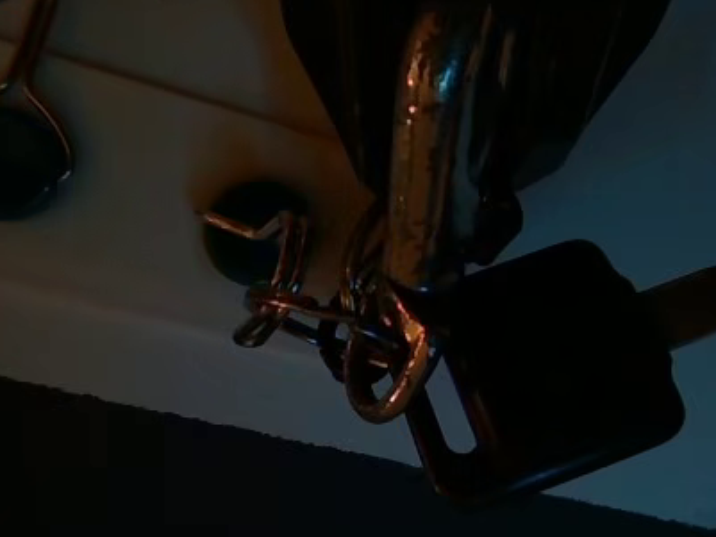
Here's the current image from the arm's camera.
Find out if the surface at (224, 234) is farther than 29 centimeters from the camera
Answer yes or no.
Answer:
No
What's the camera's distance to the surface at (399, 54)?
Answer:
7.1 centimeters
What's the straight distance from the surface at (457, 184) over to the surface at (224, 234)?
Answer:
8.0 centimeters
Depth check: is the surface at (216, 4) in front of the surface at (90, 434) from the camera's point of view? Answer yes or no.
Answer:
Yes
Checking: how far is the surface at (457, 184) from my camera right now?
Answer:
7.2 centimeters
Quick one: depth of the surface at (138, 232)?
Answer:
14.6 centimeters
